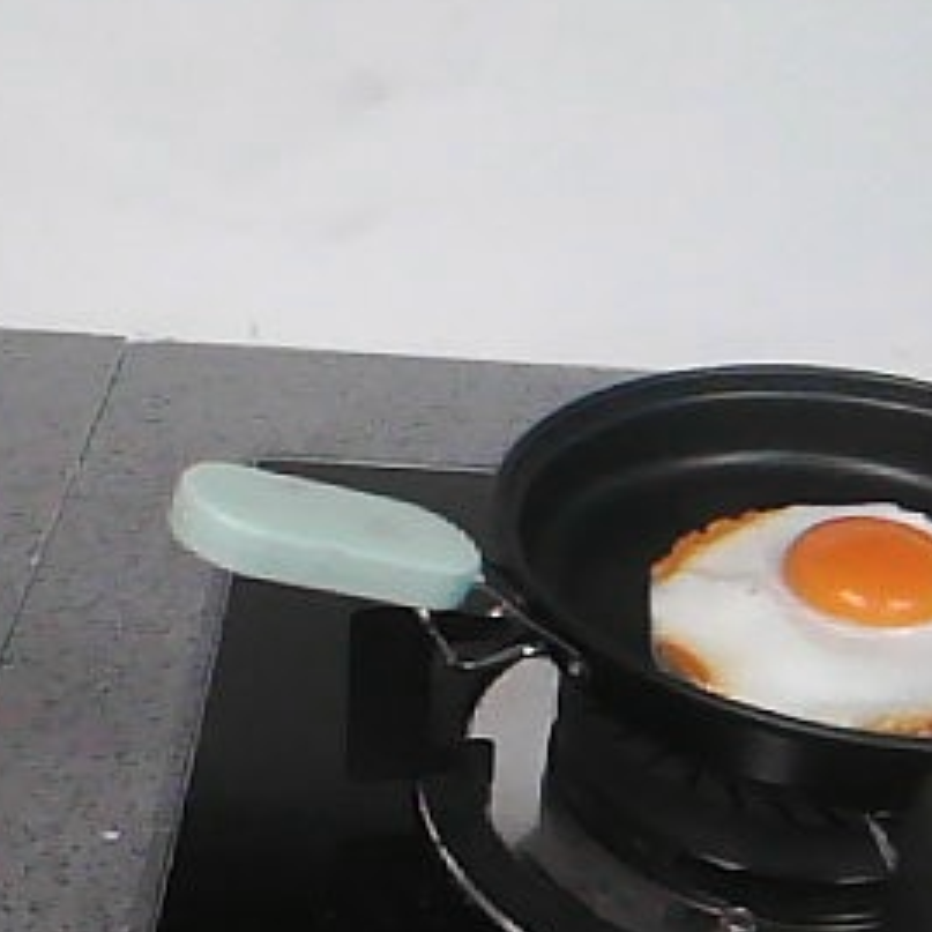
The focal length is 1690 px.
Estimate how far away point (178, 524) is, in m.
0.33
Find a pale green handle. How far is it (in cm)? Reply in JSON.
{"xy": [278, 528], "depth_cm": 32.2}
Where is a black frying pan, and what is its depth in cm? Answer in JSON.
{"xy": [649, 459], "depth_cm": 45.2}
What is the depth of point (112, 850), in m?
0.42
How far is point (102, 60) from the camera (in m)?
0.61
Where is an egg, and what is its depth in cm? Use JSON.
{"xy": [864, 614], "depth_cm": 38.0}
